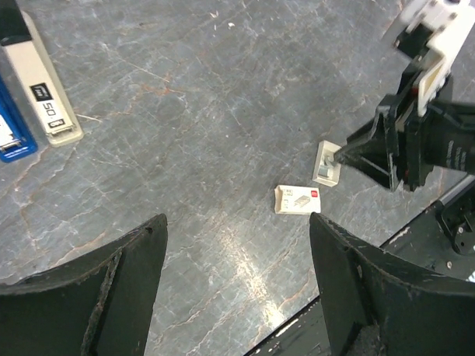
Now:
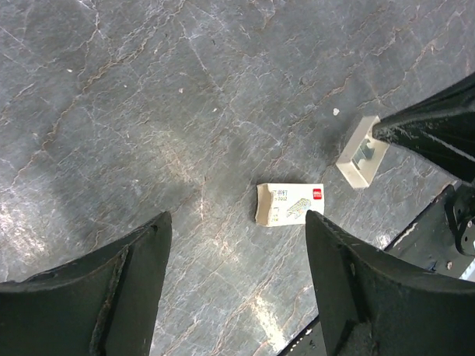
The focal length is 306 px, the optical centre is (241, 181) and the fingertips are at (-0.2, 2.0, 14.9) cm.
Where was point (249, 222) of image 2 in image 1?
[271, 212]
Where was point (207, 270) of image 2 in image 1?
[245, 239]
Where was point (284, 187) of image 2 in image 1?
[290, 188]
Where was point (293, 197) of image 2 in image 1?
[297, 194]
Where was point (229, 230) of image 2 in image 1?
[258, 215]
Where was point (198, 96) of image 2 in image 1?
[236, 139]
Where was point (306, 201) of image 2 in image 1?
[306, 197]
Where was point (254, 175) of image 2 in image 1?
[272, 183]
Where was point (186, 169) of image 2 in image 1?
[230, 177]
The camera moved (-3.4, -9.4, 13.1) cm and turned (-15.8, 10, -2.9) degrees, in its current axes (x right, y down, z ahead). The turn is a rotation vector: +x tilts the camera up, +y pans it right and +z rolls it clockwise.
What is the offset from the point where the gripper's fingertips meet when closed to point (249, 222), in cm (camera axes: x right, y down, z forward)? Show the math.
Match in image 1: (271, 212)
Lens distortion: small
Without the rotation = (271, 212) rotated by (15.8, -10, 2.9) degrees = (218, 127)
Shift in y = 127 − 222 = -95 px
Pixels from centre = 127 − 181 = -54 px
Depth = (focal length × move down − pixels from centre × move ahead) ÷ shift = (306 × (-9.4) − (-54) × 13.1) ÷ (-95) = (-2876.4 − (-707.4)) ÷ (-95) = -2169 ÷ (-95) = 22.8 cm
Right of the camera = (x − centre x) × depth ÷ focal length = (249 − 241) × 22.8 ÷ 306 = 0.6 cm
Down from the camera = (y − centre y) × depth ÷ focal length = (222 − 181) × 22.8 ÷ 306 = 3.1 cm
Offset = (right, down, depth) − fingertips = (0.6, 3.1, 22.8) − (-0.2, 2.0, 14.9) = (0.8, 1.1, 7.9) cm
Between the fingers? no
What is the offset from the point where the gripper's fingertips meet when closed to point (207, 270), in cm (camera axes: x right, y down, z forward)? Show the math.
Match in image 1: (245, 239)
Lens distortion: small
Without the rotation = (245, 239) rotated by (15.8, -10, 2.9) degrees = (190, 153)
Shift in y = 153 − 270 = -117 px
Pixels from centre = 153 − 181 = -28 px
Depth = (focal length × move down − pixels from centre × move ahead) ÷ shift = (306 × (-9.4) − (-28) × 13.1) ÷ (-117) = (-2876.4 − (-366.8)) ÷ (-117) = -2509.6 ÷ (-117) = 21.4 cm
Right of the camera = (x − centre x) × depth ÷ focal length = (207 − 241) × 21.4 ÷ 306 = -2.4 cm
Down from the camera = (y − centre y) × depth ÷ focal length = (270 − 181) × 21.4 ÷ 306 = 6.2 cm
Offset = (right, down, depth) − fingertips = (-2.4, 6.2, 21.4) − (-0.2, 2.0, 14.9) = (-2.2, 4.2, 6.5) cm
Between the fingers? no
